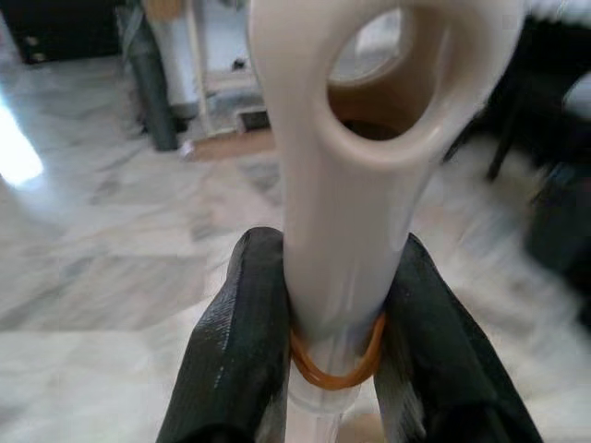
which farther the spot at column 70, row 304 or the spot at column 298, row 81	spot at column 70, row 304
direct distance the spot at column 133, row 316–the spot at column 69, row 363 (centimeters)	17.9
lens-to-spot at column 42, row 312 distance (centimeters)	104.4
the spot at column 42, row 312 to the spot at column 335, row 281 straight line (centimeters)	124.5
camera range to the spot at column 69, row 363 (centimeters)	93.7
